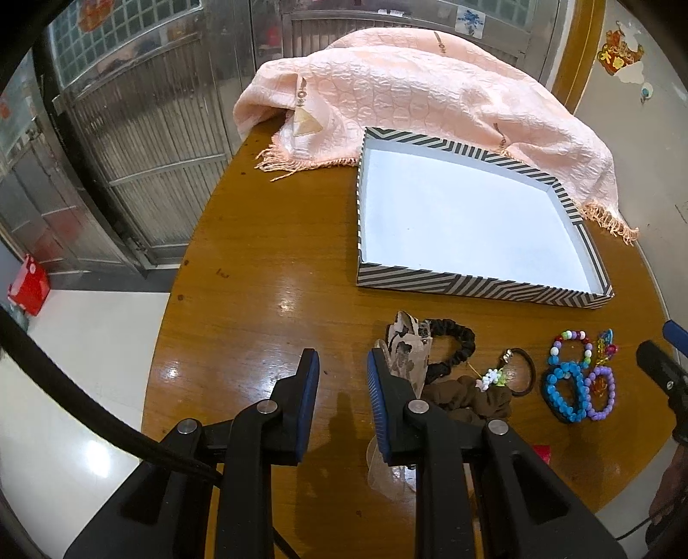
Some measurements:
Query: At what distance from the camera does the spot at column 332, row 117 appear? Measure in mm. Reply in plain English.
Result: Somewhere near 315 millimeters.
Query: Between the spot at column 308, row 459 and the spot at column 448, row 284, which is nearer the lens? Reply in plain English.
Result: Going with the spot at column 308, row 459.
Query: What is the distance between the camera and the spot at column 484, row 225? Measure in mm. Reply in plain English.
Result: Depth: 277 millimeters.
